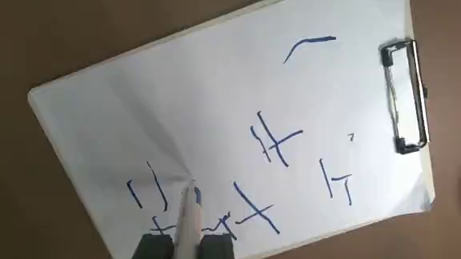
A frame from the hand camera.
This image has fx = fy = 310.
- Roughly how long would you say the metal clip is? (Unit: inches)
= 3.8
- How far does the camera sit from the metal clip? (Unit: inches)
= 10.1
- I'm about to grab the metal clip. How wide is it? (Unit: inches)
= 1.2
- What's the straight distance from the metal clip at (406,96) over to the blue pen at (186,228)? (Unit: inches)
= 8.7
